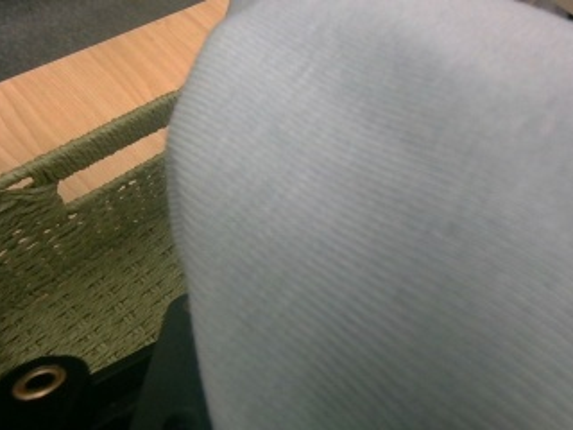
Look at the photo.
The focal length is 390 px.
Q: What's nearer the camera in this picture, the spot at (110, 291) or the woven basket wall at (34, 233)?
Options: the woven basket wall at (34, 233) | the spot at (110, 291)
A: the woven basket wall at (34, 233)
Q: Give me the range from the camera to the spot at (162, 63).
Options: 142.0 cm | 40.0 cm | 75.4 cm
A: 40.0 cm
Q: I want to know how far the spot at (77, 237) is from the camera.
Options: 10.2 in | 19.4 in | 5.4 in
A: 10.2 in
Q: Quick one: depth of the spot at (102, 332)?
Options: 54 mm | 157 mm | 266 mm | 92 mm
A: 266 mm
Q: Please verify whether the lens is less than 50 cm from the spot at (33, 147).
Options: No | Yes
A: Yes
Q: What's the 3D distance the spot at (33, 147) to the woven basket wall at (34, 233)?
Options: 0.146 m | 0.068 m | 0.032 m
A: 0.146 m
